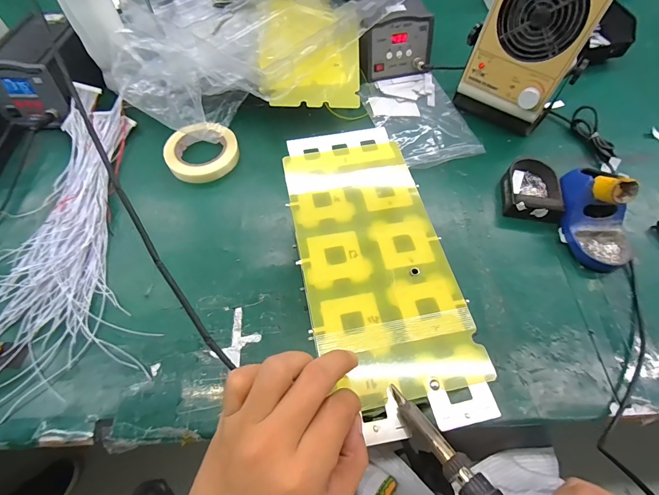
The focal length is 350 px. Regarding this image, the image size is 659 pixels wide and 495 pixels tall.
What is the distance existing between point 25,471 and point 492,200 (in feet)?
4.770

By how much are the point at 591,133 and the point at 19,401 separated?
2.922ft

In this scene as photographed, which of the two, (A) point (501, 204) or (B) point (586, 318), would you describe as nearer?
(B) point (586, 318)

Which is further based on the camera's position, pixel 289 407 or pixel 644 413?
pixel 644 413

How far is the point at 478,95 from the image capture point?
0.580 m

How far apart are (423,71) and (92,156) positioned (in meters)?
0.602

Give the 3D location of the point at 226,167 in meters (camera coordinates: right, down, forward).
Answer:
(-0.172, -0.133, 0.580)

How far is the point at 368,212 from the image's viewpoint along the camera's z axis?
36.1 cm

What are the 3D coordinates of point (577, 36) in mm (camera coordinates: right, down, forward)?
(336, -287, 471)

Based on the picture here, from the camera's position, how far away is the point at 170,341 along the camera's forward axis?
43.3 cm

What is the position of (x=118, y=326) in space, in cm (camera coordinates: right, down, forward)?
(-26.9, 10.0, 44.2)

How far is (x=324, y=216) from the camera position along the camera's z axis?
35.9 cm

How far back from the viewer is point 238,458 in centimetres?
18.9

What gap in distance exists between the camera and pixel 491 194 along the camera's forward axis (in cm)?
55.0

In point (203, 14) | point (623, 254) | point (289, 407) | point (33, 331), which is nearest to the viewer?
point (289, 407)

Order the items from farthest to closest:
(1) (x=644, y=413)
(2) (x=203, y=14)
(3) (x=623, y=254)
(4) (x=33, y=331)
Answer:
(2) (x=203, y=14) > (3) (x=623, y=254) > (4) (x=33, y=331) > (1) (x=644, y=413)

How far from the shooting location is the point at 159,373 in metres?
0.415

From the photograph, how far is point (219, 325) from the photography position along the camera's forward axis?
17.49 inches

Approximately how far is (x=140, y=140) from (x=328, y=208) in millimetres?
435

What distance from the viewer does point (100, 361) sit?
1.381ft

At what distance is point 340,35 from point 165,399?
0.571 metres

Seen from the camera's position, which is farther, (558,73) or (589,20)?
(558,73)

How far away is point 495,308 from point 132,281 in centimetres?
48.6
